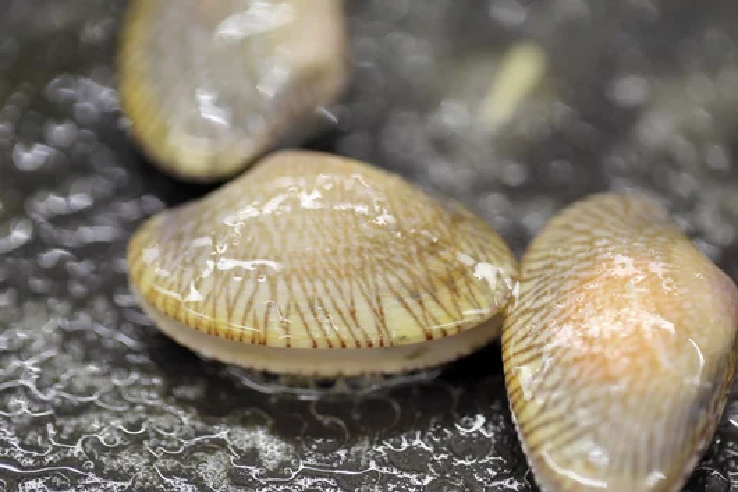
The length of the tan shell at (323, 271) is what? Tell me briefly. 3.9cm or so.
